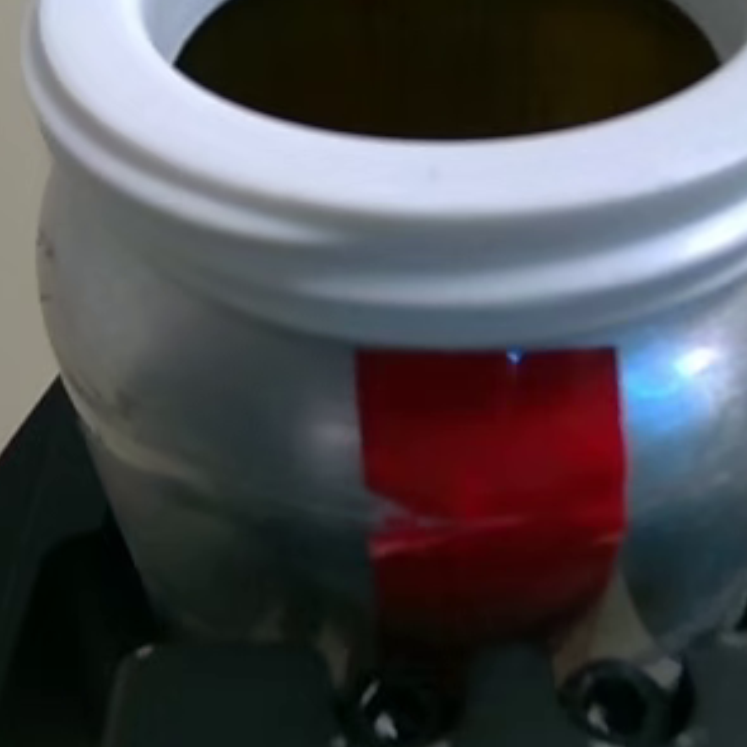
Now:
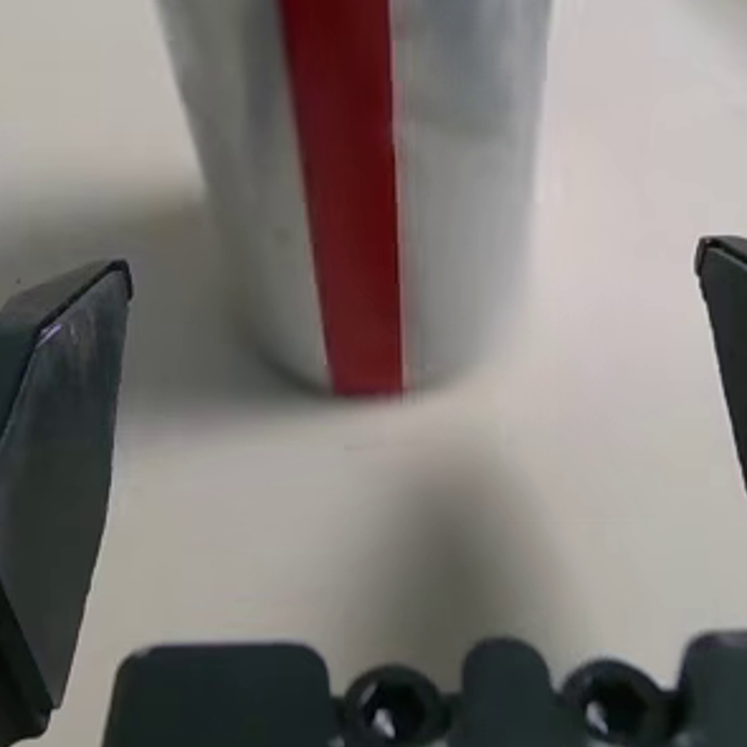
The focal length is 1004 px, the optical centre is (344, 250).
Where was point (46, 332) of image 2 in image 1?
on the gripper
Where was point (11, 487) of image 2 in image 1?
on the gripper
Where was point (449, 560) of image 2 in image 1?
out of view
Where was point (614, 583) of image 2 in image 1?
out of view
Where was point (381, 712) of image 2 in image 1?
on the gripper
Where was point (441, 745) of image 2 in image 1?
on the gripper
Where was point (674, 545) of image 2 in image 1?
out of view
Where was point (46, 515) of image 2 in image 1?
on the gripper
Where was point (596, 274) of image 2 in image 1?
out of view
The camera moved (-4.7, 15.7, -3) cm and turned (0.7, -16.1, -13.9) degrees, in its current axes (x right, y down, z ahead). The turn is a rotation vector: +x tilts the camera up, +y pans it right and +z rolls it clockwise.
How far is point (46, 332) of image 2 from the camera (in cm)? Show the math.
Same point in image 1: it moves with the camera, so can't triangulate
Depth ≈ 10.0 cm
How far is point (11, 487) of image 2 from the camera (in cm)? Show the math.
Same point in image 1: it moves with the camera, so can't triangulate
Depth ≈ 8.6 cm
